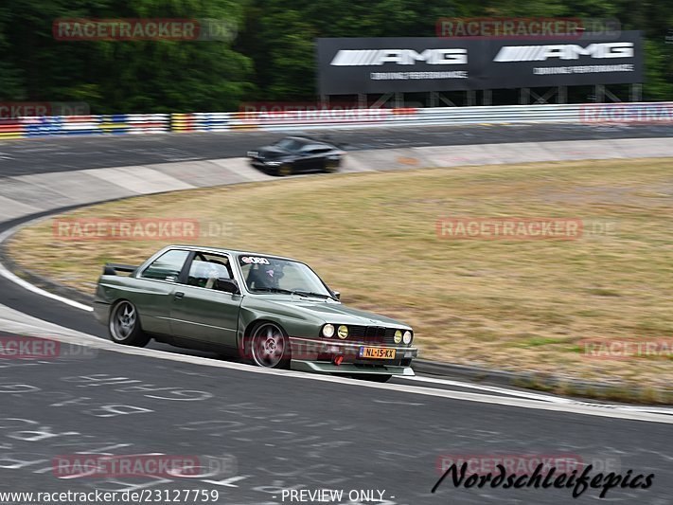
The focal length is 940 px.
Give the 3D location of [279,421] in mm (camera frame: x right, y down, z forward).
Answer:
(-402, 1193, 6686)

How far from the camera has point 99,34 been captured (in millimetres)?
52766

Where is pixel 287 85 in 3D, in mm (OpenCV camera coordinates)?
(-3121, -10562, 59864)

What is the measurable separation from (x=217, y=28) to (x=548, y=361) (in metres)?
48.3

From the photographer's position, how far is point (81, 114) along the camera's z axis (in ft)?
173

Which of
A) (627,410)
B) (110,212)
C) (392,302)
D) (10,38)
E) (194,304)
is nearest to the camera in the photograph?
(627,410)

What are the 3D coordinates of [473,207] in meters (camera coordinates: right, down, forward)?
(3.80, -1.23, 26.14)

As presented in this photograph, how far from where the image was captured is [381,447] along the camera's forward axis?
20.0 ft

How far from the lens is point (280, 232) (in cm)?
2200

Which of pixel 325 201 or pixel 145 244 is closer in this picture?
pixel 145 244

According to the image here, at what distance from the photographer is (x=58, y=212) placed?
24.7 m

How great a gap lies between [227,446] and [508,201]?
73.5 ft

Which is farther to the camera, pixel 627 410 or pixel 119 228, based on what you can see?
pixel 119 228

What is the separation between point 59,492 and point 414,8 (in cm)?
6043

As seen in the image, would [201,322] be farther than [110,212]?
No

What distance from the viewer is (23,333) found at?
32.5 feet

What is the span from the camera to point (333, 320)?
9.27 meters

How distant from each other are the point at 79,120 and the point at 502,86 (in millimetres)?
23235

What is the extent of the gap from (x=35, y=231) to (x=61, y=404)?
596 inches

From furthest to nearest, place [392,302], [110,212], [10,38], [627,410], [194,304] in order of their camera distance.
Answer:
[10,38], [110,212], [392,302], [194,304], [627,410]

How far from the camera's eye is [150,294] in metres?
10.6

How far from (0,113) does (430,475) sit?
4738 centimetres

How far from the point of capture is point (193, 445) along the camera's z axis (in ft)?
19.5
